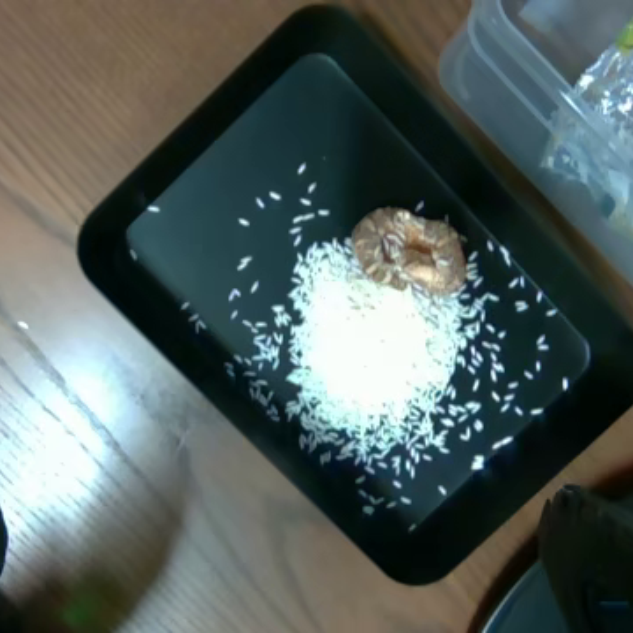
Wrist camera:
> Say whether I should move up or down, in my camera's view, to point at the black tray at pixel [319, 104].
up
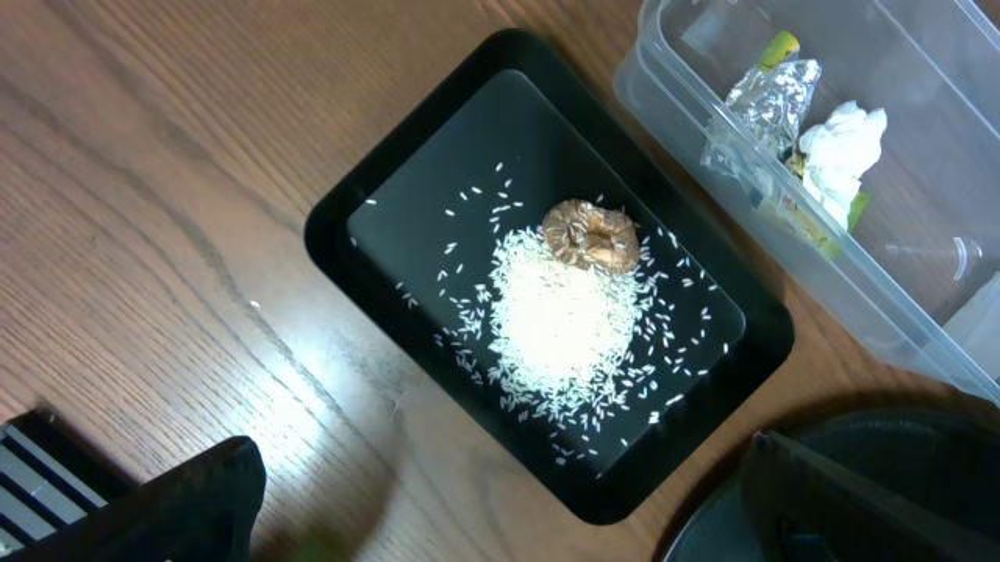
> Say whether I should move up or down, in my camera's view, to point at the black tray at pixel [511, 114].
up
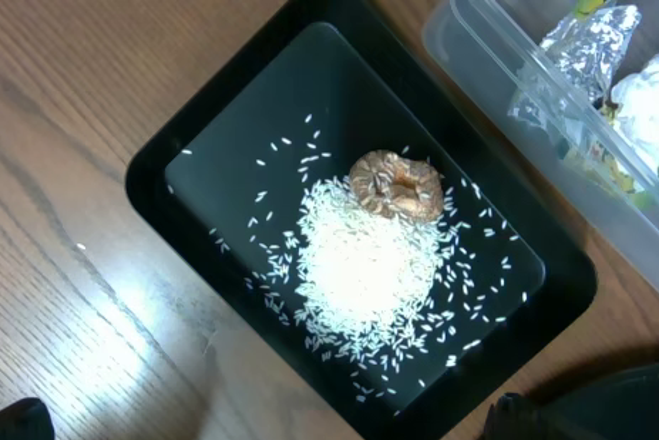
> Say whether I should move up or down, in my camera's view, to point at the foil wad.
up
